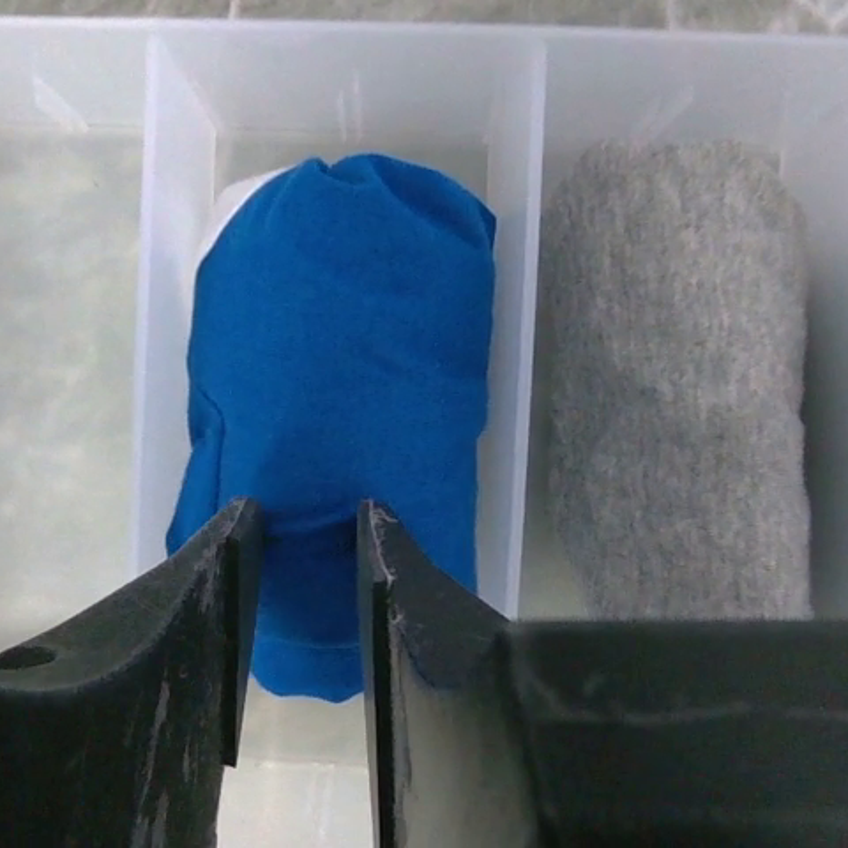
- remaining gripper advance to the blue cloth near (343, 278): 3.6 centimetres
